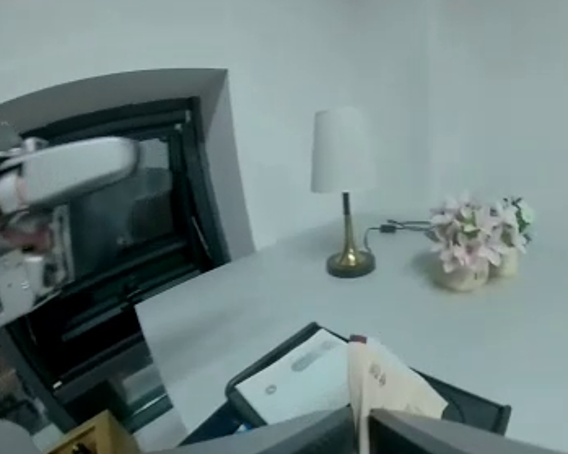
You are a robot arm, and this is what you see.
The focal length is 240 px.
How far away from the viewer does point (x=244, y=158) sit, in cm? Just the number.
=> 85.0
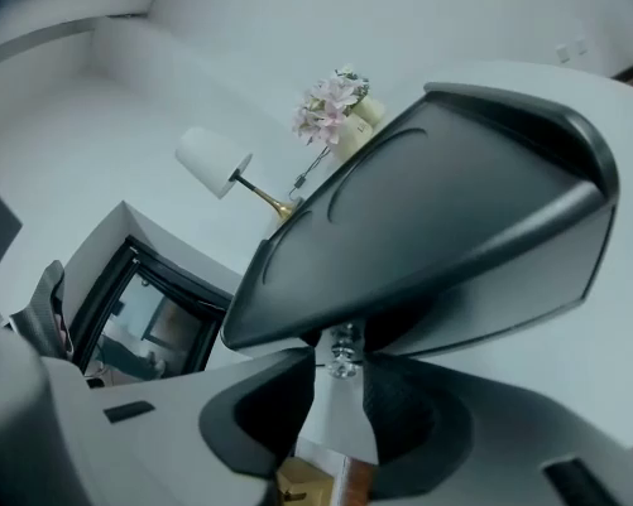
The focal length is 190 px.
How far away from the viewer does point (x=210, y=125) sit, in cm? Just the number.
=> 87.7
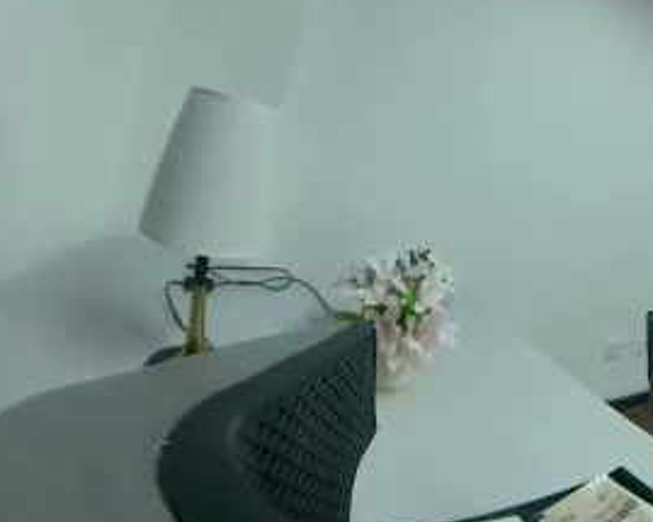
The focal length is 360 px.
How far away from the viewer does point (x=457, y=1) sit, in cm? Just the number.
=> 99.9
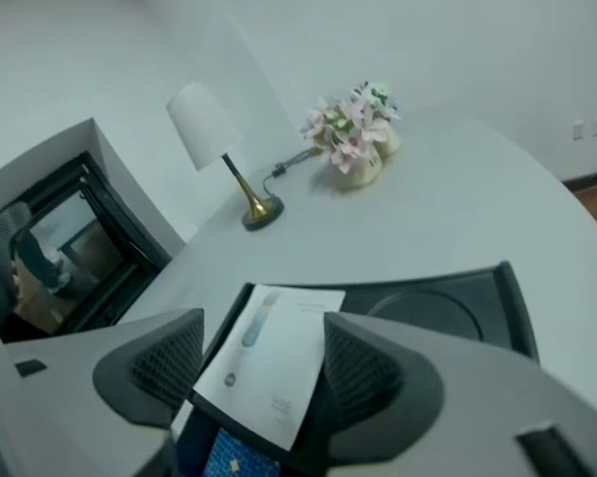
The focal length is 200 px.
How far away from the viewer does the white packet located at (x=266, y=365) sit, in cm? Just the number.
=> 14.2
